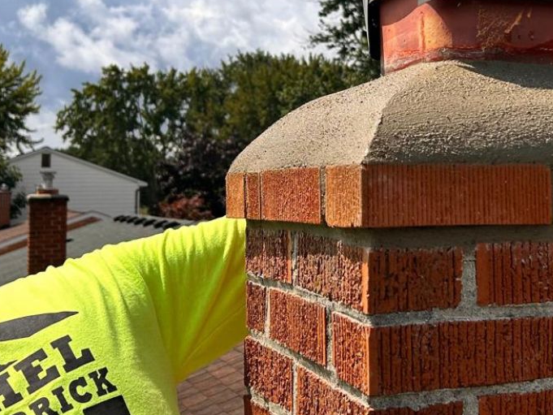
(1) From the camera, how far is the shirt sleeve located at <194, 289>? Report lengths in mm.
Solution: Depth: 1700 mm.
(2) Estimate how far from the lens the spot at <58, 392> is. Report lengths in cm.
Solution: 157.8 cm or so.
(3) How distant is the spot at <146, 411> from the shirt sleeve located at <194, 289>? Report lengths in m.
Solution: approx 0.184 m
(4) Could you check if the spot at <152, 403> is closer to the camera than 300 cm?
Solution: Yes.
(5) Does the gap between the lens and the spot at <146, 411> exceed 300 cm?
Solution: No.
